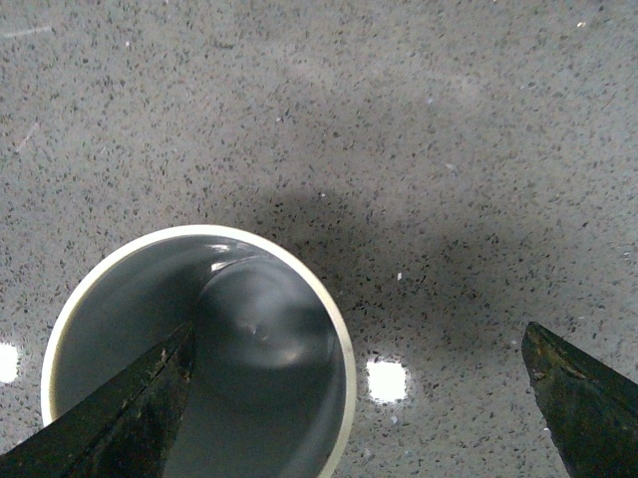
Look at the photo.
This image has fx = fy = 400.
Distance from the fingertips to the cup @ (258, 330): 3.9 inches.
